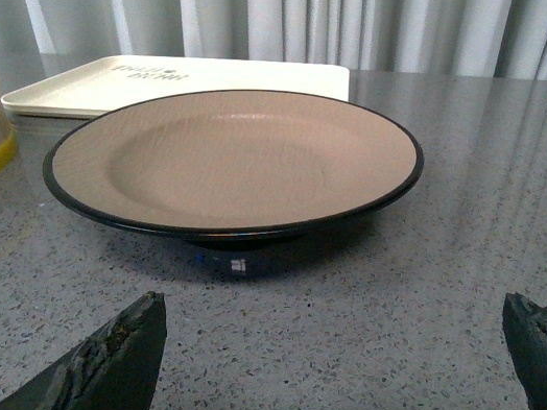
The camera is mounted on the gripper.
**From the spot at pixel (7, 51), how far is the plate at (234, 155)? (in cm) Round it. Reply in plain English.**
I'd say 72 cm.

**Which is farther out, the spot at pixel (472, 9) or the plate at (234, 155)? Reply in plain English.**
The spot at pixel (472, 9) is the farther one.

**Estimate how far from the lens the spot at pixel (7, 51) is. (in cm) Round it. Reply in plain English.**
Approximately 80 cm.

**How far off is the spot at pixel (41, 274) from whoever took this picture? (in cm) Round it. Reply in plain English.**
It's 23 cm away.

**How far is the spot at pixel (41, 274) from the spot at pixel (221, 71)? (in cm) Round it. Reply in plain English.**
About 48 cm apart.

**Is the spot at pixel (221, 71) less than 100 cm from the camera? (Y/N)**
Y

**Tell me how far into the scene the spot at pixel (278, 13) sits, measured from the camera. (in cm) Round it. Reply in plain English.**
The camera is 65 cm from the spot at pixel (278, 13).

